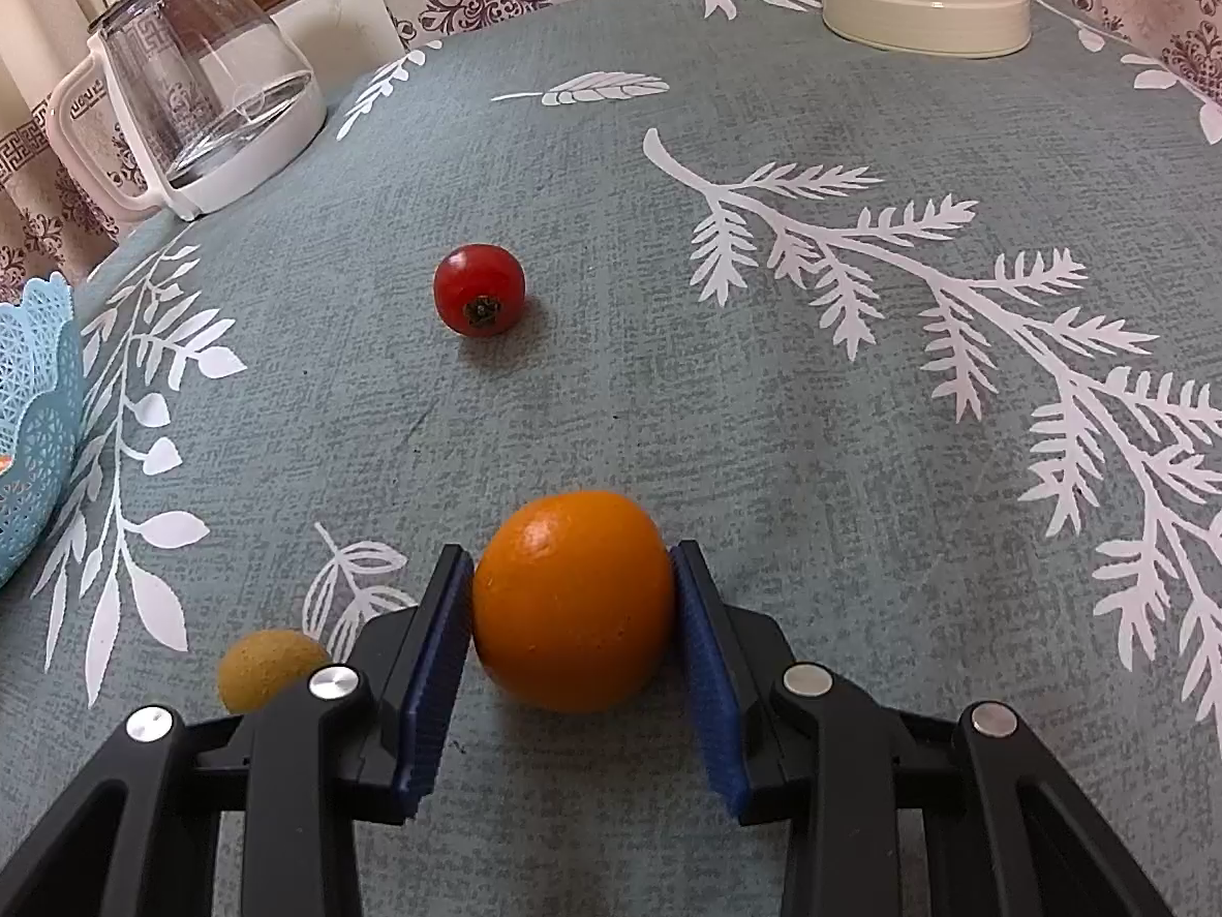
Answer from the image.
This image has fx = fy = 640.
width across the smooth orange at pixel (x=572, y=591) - 3 centimetres.
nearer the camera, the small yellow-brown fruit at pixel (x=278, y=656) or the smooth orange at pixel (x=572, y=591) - The smooth orange.
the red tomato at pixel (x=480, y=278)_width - 3 centimetres.
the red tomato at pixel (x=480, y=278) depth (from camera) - 19 centimetres.
